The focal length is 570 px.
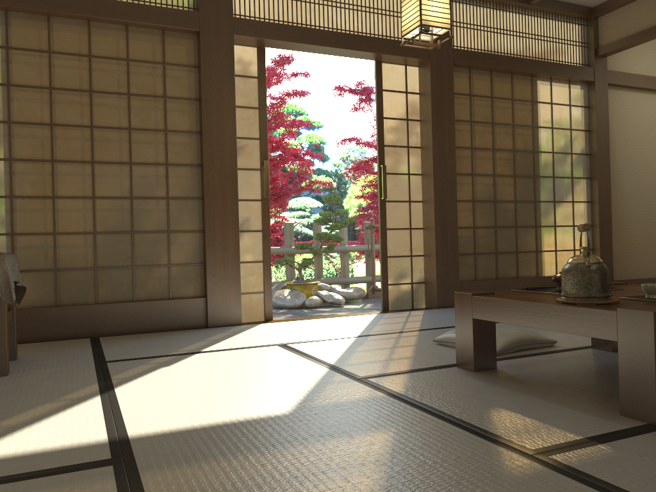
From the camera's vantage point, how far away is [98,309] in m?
3.97

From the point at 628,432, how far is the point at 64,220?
3.60 meters

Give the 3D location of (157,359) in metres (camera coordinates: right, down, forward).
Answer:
(-0.92, 0.61, 3.05)

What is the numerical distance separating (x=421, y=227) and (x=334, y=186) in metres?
6.39

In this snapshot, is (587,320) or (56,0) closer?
(587,320)

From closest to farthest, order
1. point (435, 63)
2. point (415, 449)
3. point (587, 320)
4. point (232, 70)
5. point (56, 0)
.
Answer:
point (415, 449) → point (587, 320) → point (56, 0) → point (232, 70) → point (435, 63)

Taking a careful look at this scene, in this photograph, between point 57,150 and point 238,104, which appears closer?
point 57,150

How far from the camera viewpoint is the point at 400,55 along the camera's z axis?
4953 mm

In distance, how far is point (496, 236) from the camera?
547cm

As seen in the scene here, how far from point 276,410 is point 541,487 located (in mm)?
967

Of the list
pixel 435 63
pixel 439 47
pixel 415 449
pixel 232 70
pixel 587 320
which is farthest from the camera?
pixel 435 63

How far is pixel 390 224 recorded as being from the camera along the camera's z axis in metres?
5.12

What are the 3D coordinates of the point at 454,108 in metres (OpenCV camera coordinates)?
(1.15, -1.25, 5.18)

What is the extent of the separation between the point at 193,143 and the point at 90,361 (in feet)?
6.25

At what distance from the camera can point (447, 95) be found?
5.15m

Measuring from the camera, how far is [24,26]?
3852 mm

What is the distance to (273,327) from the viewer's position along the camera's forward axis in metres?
4.16

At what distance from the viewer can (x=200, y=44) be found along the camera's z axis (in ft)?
13.9

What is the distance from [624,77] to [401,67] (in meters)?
2.67

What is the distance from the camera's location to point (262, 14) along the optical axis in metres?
4.54

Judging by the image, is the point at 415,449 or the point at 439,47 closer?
the point at 415,449

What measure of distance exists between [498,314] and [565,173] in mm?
4022

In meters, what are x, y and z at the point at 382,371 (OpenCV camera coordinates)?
(0.25, 0.57, 2.59)
